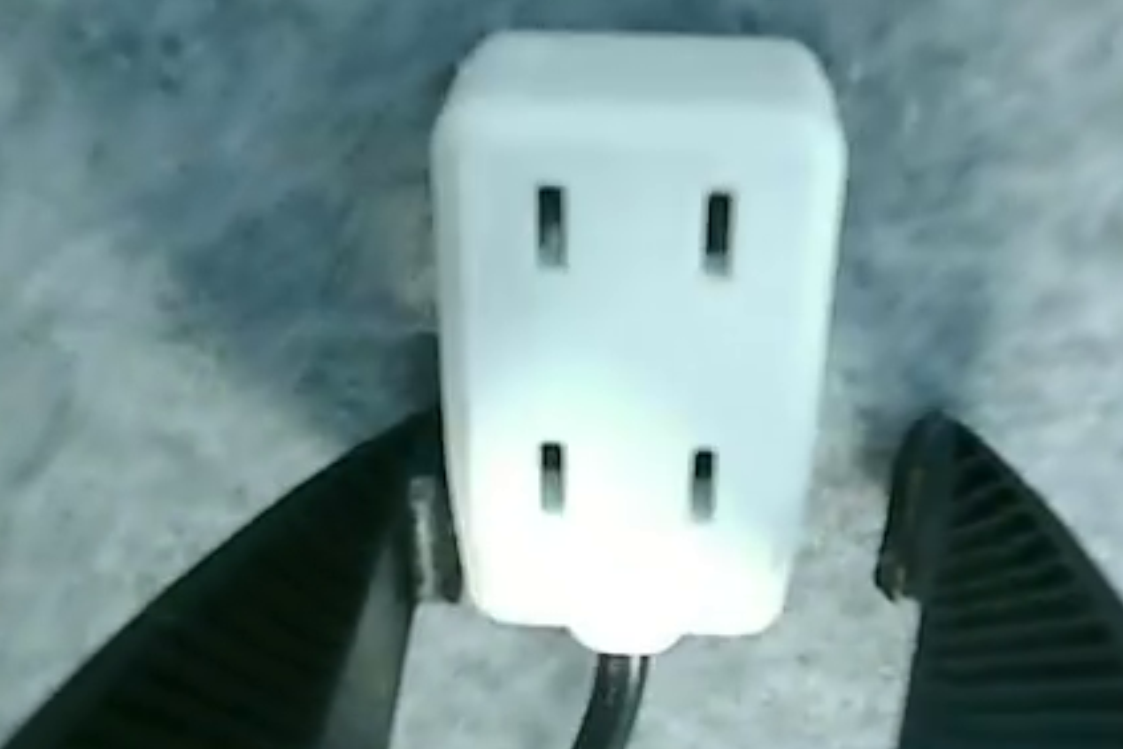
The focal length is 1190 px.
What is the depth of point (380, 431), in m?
0.12
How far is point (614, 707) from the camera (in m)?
0.13
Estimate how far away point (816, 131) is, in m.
0.09
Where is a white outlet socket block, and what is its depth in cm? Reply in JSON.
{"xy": [638, 187], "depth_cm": 9.3}
